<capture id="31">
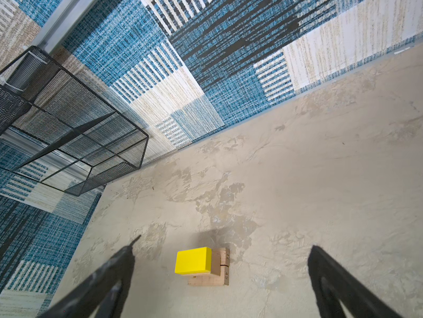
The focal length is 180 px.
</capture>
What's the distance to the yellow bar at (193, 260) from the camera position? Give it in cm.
28.3 cm
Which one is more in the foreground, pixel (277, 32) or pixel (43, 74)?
Pixel (277, 32)
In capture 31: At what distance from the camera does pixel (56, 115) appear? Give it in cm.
57.3 cm
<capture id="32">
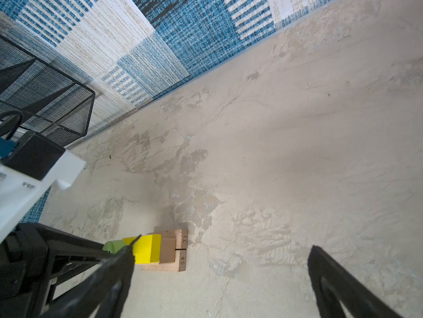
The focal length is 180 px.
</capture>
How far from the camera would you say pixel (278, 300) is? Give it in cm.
18.6 cm
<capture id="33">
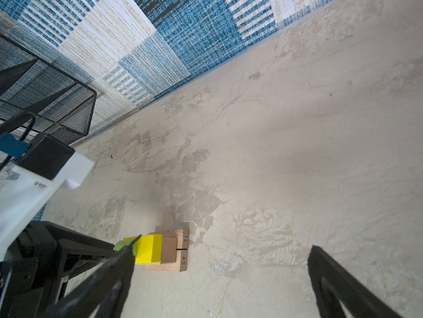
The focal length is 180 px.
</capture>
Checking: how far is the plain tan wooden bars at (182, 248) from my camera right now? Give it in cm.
25.7 cm
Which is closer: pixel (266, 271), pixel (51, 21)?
Pixel (266, 271)
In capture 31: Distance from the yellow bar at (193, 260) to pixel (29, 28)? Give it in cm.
55.2 cm
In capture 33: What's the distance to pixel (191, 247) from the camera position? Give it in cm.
26.4 cm
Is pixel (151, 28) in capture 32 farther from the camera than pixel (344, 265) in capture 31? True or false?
True
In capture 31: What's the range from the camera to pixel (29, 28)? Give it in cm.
39.7 cm
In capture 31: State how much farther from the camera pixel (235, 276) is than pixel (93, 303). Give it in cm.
22.3 cm
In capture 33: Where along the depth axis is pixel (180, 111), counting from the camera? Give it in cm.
39.7 cm
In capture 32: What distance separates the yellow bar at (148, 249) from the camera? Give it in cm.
22.7 cm
